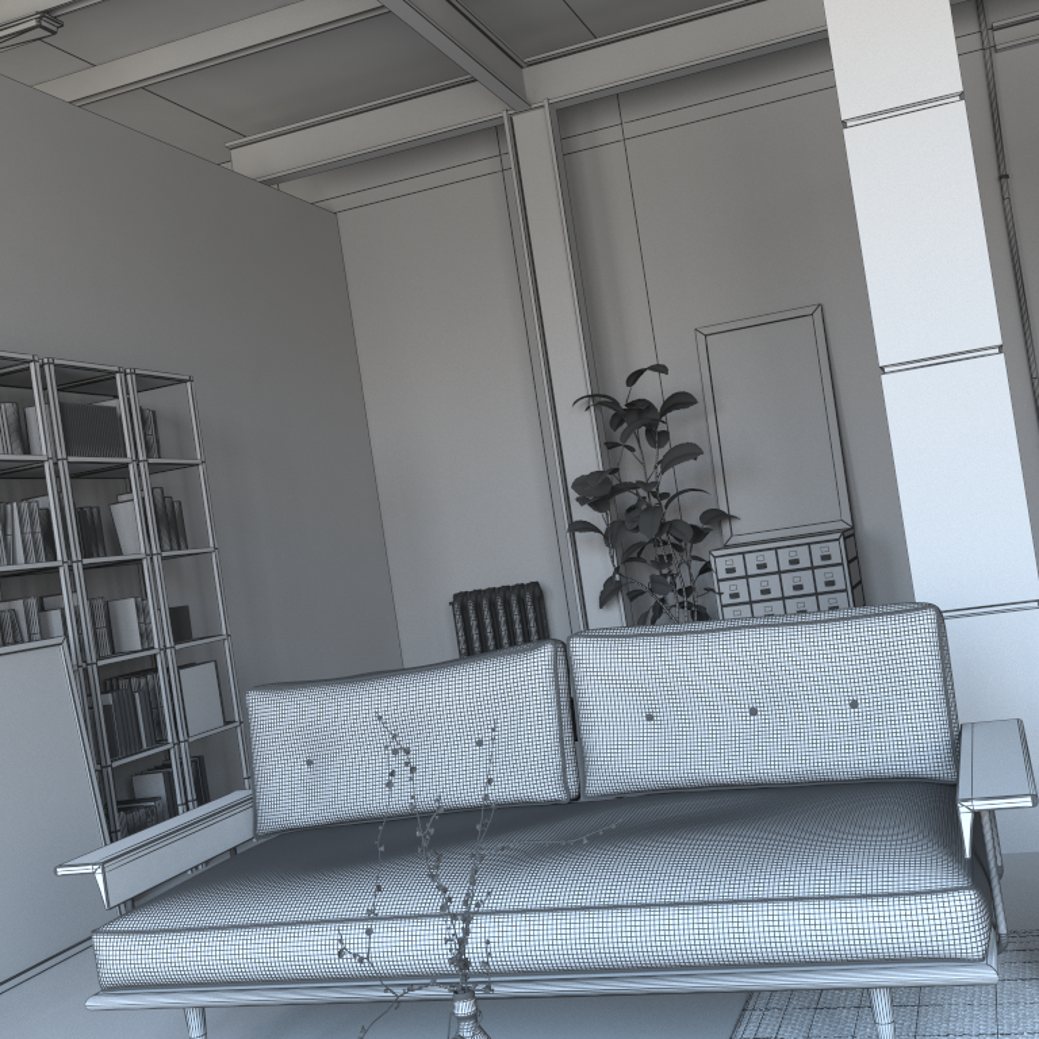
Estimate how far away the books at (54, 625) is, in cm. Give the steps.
Edge pixels: (53, 607), (53, 638)
Actual size ≈ 13.1 cm
Apparent size = 638 − 607 = 31 px
Focal length ≈ 1200 px
Distance = focal length × actual size ÷ apparent size = 1200 × 13.1 ÷ 31 = 507.1 cm
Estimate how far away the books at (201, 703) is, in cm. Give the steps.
Edge pixels: (196, 664), (205, 731)
Actual size ≈ 31.4 cm
Apparent size = √((205 − 196)² + (731 − 664)²) = 68 px
Distance = focal length × actual size ÷ apparent size = 1200 × 31.4 ÷ 68 = 554.1 cm
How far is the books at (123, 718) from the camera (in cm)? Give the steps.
Edge pixels: (116, 688), (126, 756)
Actual size ≈ 29.5 cm
Apparent size = √((126 − 116)² + (756 − 688)²) = 69 px
Distance = focal length × actual size ÷ apparent size = 1200 × 29.5 ÷ 69 = 513.0 cm
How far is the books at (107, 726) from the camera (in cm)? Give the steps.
Edge pixels: (91, 696), (112, 761)
Actual size ≈ 29.1 cm
Apparent size = √((112 − 91)² + (761 − 696)²) = 68 px
Distance = focal length × actual size ÷ apparent size = 1200 × 29.1 ÷ 68 = 513.5 cm
